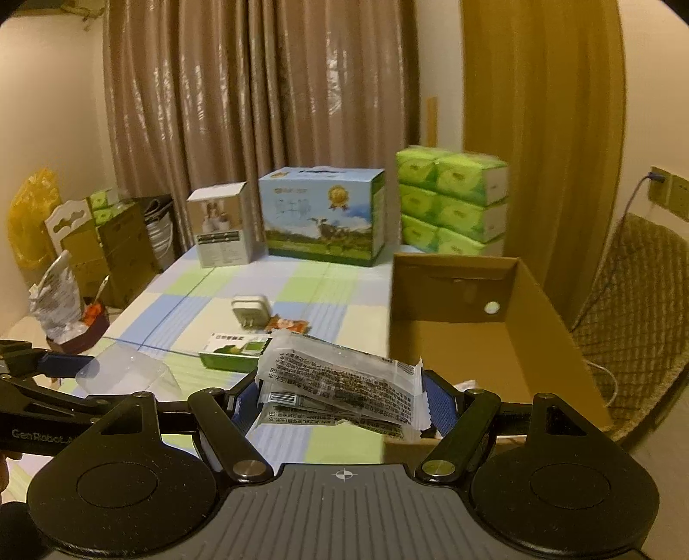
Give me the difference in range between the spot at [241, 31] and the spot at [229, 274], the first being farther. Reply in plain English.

by 36.1 cm

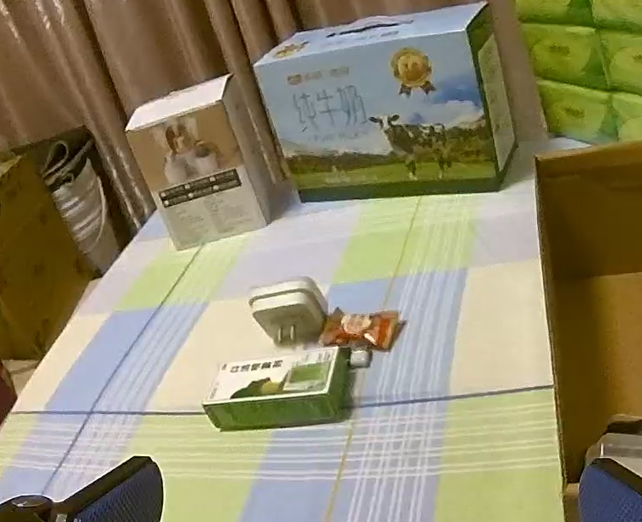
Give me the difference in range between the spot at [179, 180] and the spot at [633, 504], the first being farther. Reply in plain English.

by 69.9 cm

